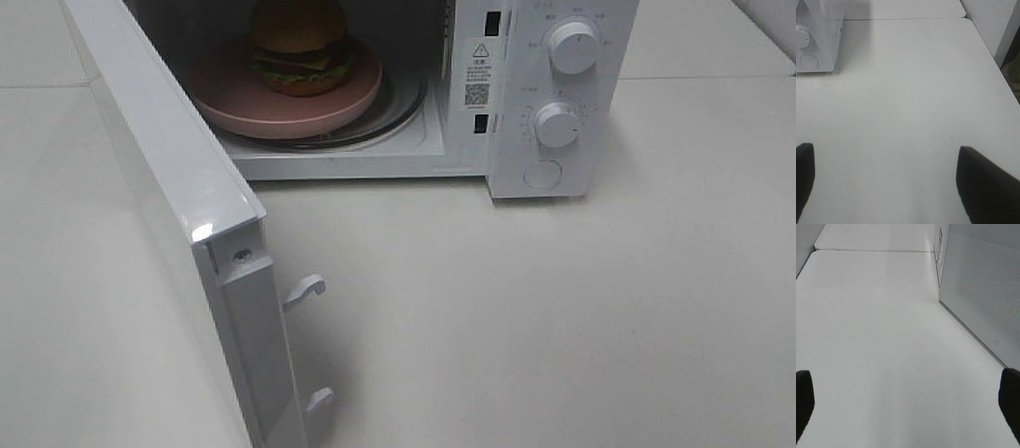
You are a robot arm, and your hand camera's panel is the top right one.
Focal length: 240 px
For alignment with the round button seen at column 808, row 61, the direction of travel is left.
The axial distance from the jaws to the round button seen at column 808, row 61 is 39.2 cm.
